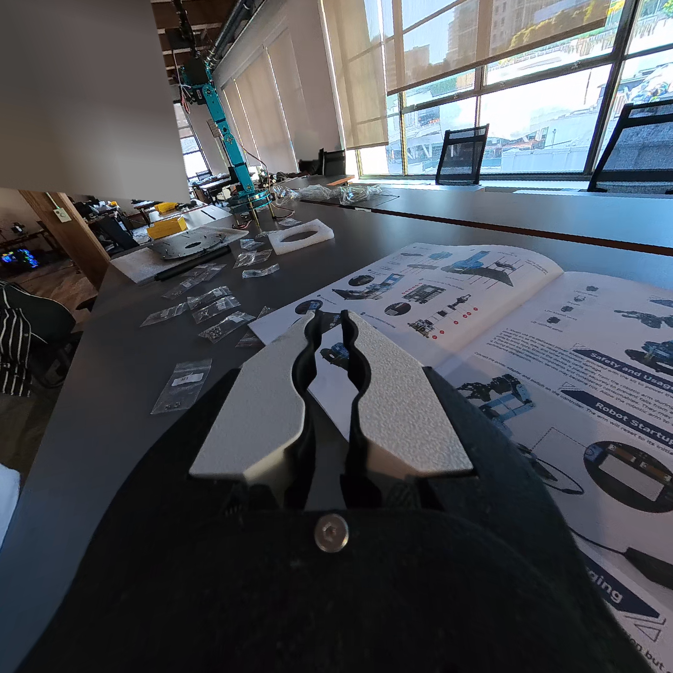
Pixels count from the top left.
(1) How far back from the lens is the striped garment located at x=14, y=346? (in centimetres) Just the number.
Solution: 149.4
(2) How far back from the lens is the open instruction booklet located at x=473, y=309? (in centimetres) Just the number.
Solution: 25.6
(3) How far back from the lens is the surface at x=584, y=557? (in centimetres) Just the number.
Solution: 11.9
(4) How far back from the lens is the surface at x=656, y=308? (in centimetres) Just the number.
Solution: 22.2
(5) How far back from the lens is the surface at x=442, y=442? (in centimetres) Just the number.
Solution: 7.0
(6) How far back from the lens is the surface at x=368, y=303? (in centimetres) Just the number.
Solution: 30.7
